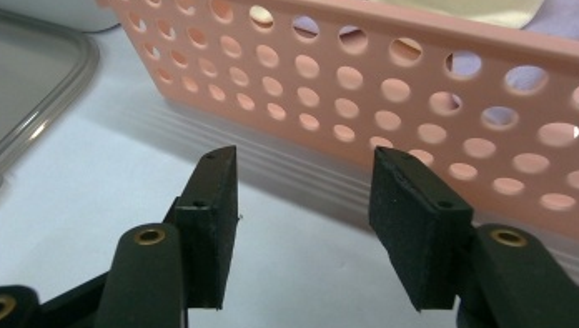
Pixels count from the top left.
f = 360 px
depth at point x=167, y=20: 5.2 inches
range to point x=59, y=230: 6.0 inches
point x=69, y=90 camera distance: 7.7 inches
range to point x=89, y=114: 7.4 inches
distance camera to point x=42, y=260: 5.7 inches
